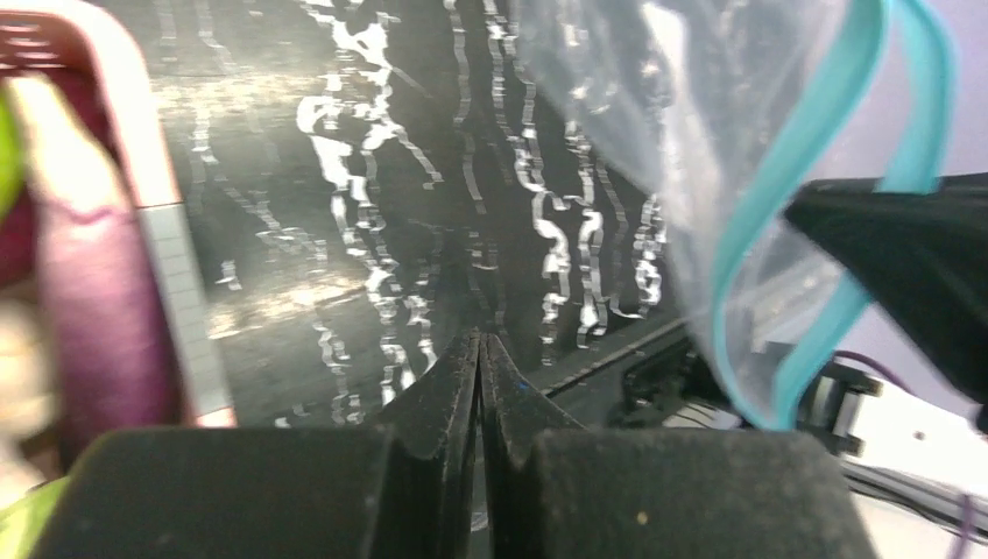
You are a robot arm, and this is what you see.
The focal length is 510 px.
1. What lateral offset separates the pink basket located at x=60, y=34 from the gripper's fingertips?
left by 13.2cm
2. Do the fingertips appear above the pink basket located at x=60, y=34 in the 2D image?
no
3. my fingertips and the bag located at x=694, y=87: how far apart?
approximately 40.2cm
